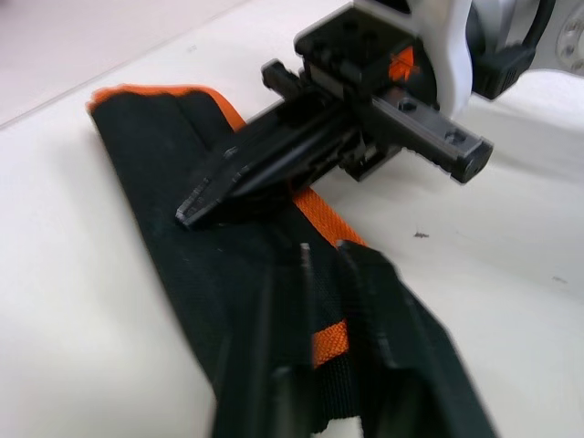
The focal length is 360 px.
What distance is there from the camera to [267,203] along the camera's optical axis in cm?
14.2

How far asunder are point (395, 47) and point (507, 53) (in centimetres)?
5.8

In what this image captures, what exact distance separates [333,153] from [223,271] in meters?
0.064

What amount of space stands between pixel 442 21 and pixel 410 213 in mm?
79

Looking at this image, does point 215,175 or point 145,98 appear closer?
point 215,175

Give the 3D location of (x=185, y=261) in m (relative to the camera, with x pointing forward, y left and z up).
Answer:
(0.135, 0.040, -0.016)

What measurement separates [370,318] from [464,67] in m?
0.117

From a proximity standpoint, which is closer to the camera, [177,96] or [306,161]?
[306,161]

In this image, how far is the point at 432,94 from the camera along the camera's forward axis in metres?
0.144

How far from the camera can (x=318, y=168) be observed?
0.147 meters

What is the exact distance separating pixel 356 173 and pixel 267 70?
64mm

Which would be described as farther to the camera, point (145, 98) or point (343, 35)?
point (145, 98)

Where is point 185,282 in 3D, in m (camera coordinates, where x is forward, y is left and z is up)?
(0.131, 0.039, -0.023)

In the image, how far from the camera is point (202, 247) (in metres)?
0.137

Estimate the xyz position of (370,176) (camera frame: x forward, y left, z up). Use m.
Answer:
(0.182, -0.039, 0.021)

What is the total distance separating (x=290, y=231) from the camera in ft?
0.470

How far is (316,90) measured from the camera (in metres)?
0.150

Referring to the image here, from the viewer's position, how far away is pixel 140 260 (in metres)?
0.140

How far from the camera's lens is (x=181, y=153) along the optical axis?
0.175 metres

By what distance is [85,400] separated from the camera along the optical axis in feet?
0.379

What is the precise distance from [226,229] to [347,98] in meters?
0.069
